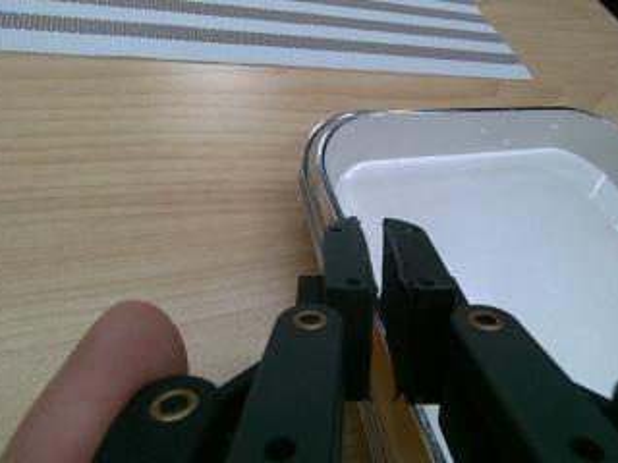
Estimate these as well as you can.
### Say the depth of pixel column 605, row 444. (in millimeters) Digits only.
45

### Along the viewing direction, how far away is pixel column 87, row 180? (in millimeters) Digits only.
147

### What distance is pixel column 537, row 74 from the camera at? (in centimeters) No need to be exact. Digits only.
27

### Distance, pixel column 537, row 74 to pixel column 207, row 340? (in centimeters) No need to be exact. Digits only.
27

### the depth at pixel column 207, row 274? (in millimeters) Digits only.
139

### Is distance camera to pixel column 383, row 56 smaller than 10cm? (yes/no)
no

